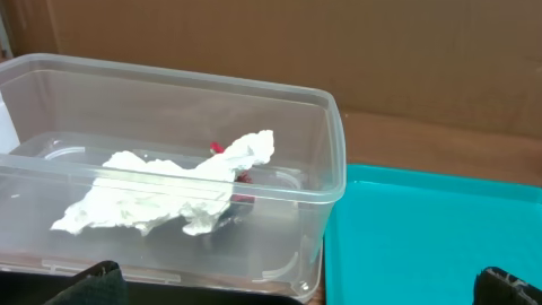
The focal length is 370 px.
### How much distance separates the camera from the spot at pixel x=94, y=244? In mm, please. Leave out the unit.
293

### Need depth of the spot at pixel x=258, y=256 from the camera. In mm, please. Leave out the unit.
275

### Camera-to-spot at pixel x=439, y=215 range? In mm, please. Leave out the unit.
382

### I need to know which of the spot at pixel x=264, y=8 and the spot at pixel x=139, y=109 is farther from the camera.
spot at pixel x=264, y=8

